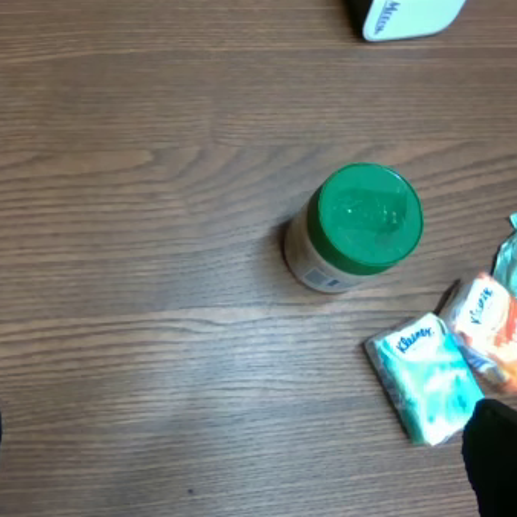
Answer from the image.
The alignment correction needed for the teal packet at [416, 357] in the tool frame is 12.4 cm to the right and 14.0 cm down.
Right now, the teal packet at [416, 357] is 26.7 cm from the gripper tips.
